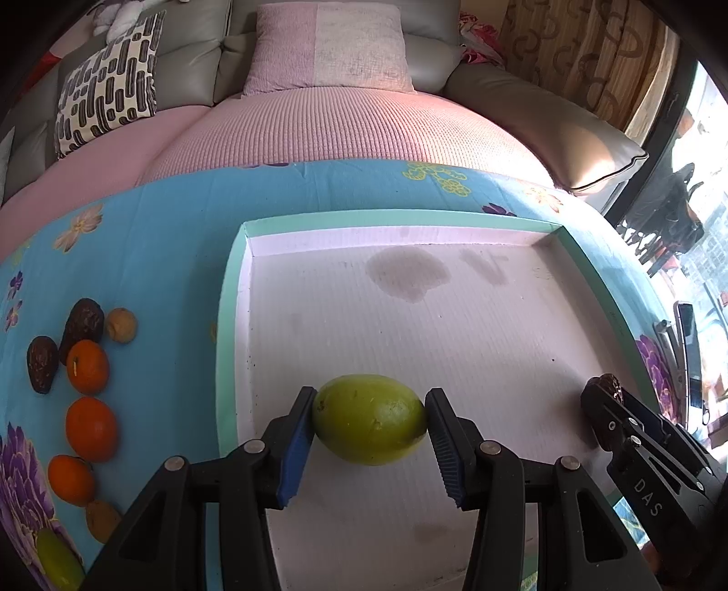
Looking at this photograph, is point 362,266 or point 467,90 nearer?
point 362,266

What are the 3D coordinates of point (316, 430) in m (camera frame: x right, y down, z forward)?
(-0.020, 0.042, 0.101)

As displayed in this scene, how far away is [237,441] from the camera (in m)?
0.103

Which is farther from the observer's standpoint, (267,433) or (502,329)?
(502,329)

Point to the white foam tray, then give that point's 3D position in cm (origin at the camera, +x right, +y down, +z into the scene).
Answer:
(455, 328), at (5.6, 0.5, 17.4)

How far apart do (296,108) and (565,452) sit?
0.554 meters

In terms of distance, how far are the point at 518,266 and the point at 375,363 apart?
15.9 cm

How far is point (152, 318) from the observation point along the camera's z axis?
149 millimetres

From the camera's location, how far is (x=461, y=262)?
207mm

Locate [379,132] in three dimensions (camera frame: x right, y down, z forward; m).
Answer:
(0.015, -0.272, 0.336)

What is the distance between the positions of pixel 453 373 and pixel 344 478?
0.278 feet

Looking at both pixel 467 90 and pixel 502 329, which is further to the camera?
pixel 467 90

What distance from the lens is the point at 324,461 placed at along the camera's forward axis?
122 millimetres

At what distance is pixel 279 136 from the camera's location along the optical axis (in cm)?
30.4

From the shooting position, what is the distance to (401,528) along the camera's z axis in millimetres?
108

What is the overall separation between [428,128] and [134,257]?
0.431 metres

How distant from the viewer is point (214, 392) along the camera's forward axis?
0.134 metres

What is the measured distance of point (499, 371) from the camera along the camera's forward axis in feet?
0.527
